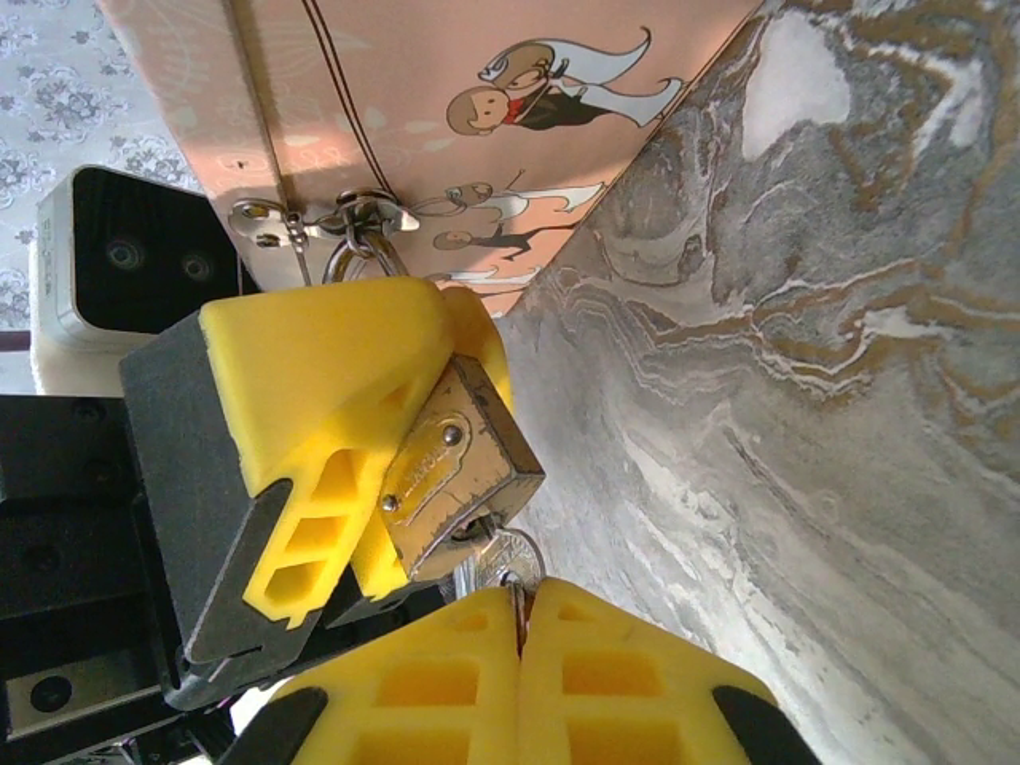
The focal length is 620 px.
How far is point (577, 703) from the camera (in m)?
0.06
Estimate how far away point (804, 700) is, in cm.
9.4
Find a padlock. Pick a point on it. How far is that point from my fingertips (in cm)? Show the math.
Where the fingertips would meet: at (519, 618), depth: about 9.3 cm
Padlock: at (459, 462), depth: about 9.6 cm
Ahead = object depth - fingertip depth = 9.6 - 9.3 = 0.3 cm
Right of the fingertips: about -0.9 cm
Down from the fingertips: about -2.3 cm
Straight-line distance = sqrt(ahead^2 + right^2 + down^2) = sqrt(0.3^2 + (-0.9)^2 + (-2.3)^2) = 2.5 cm
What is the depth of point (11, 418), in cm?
12.0
